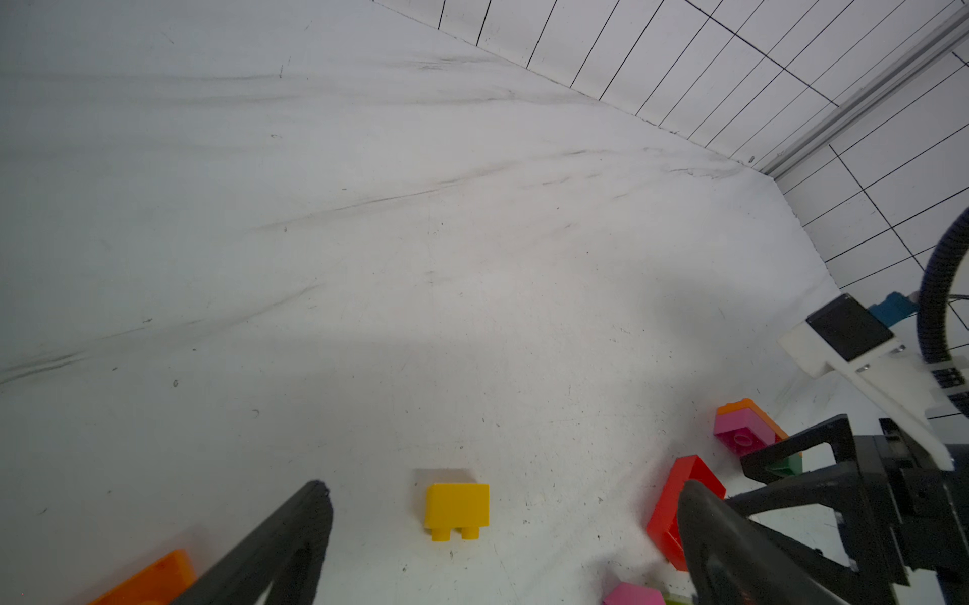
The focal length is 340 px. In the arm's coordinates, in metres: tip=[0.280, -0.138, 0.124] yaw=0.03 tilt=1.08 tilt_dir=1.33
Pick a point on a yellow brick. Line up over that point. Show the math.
Yellow brick: at (457, 508)
Spot straight below the gripper: (409, 511)
Gap right in the image ≈ 0.020 m
Gap up in the image ≈ 0.000 m
Image right, in the arm's axes = (cos(yaw), sin(yaw)) = (cos(0.03), sin(0.03)) = (1.000, 0.030)
Image up, in the arm's axes = (-sin(yaw), cos(yaw)) = (-0.030, 1.000)
Move = gap right * image right + gap up * image up = 0.020 * (1.000, 0.030) + 0.000 * (-0.030, 1.000) = (0.020, 0.001) m
Goal = tip + move = (0.280, -0.138) + (0.020, 0.001) = (0.300, -0.137) m
Distance to move = sqrt(0.020^2 + 0.001^2) = 0.02002 m
Lined up before the move (within 0.02 m)? 0.02002 >= 0.02, so no
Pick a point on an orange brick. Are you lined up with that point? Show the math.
Orange brick: at (153, 579)
Spot straight below the gripper: (409, 511)
Gap right in the image ≈ -0.095 m
Gap up in the image ≈ -0.021 m
Image right, in the arm's axes = (cos(yaw), sin(yaw)) = (cos(0.03), sin(0.03)) = (1.000, 0.030)
Image up, in the arm's axes = (-sin(yaw), cos(yaw)) = (-0.030, 1.000)
Move = gap right * image right + gap up * image up = -0.095 * (1.000, 0.030) + (-0.021) * (-0.030, 1.000) = (-0.094, -0.024) m
Goal = tip + move = (0.280, -0.138) + (-0.094, -0.024) = (0.186, -0.162) m
Distance to move = sqrt((-0.094)^2 + (-0.024)^2) = 0.097 m
Lined up (within 0.02 m)? 0.097 >= 0.02, so no
